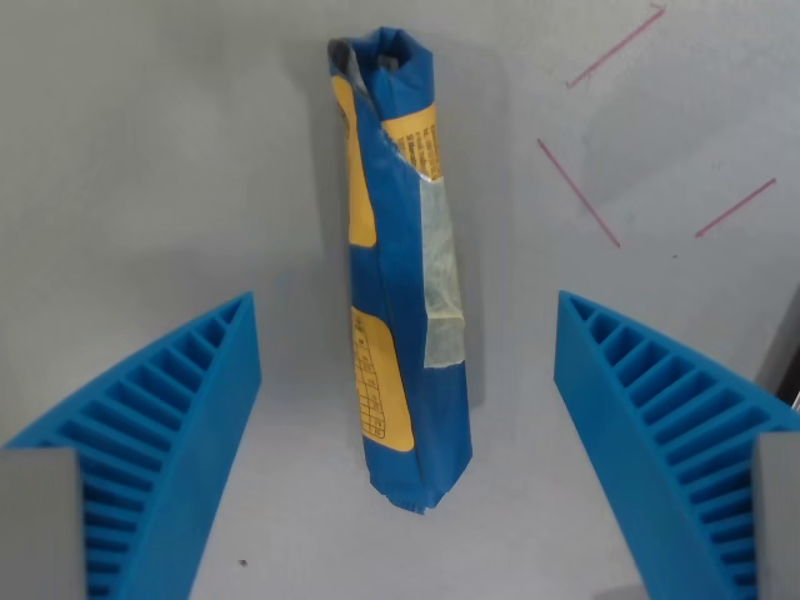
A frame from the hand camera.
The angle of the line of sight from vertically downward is 23 deg.
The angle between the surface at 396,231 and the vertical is 72 deg.
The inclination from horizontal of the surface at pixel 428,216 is 29 deg.
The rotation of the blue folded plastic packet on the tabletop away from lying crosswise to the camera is 85 deg.
